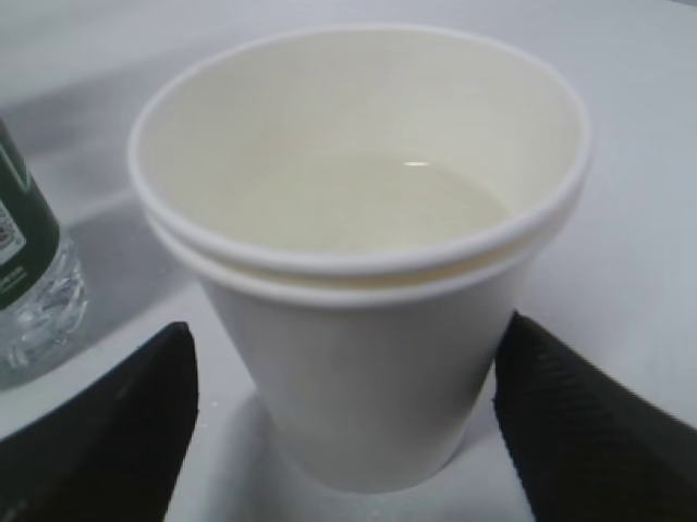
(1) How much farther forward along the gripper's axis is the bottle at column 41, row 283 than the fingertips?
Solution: 1.5 inches.
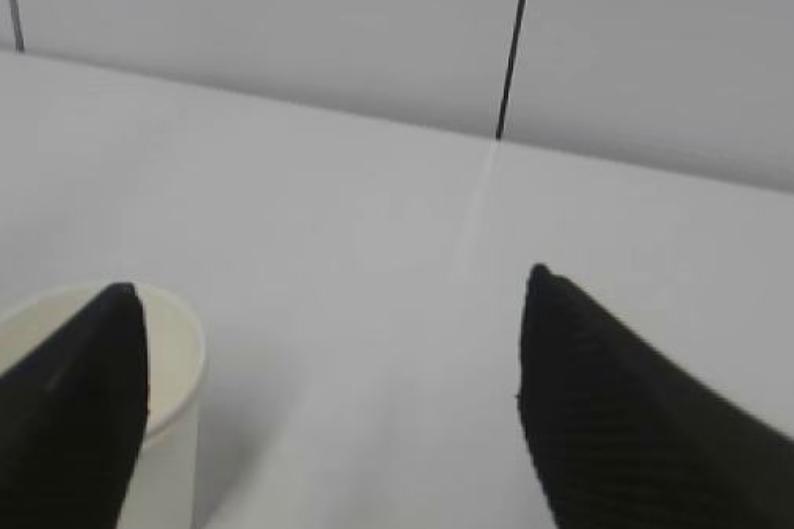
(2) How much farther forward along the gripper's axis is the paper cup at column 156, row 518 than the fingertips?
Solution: 3.1 inches.
